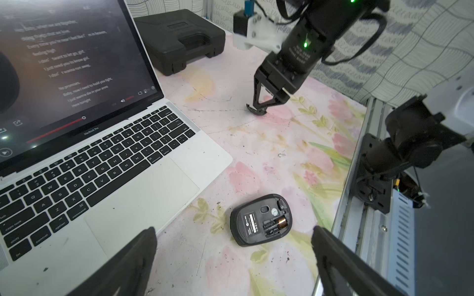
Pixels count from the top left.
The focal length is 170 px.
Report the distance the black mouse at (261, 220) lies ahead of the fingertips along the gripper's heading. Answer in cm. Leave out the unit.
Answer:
11.0
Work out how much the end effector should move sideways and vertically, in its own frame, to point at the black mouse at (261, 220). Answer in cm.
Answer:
4.1 to the right; 11.9 down
